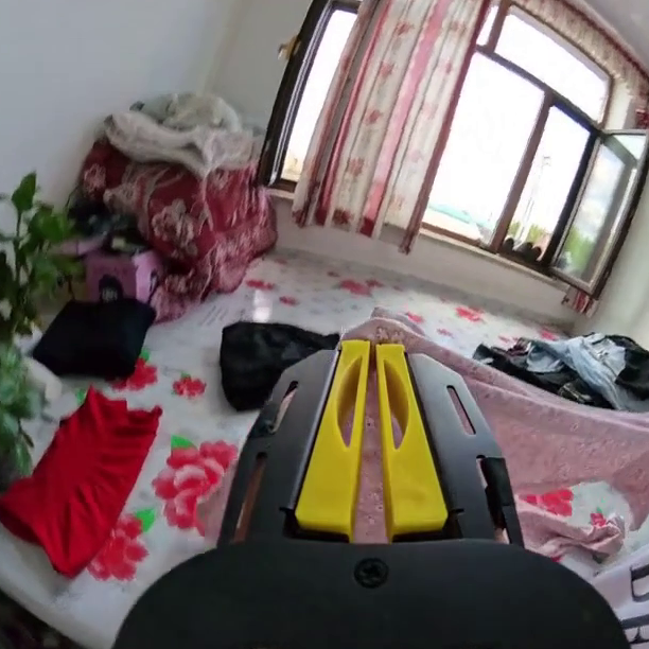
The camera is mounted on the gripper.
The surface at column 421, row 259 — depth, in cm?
180.5 cm.
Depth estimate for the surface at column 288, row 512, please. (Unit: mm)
62 mm.
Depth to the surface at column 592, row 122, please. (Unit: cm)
134.7 cm.
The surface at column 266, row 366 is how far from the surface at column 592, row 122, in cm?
276.9 cm.
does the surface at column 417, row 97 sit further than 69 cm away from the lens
Yes.
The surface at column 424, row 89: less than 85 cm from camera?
No.
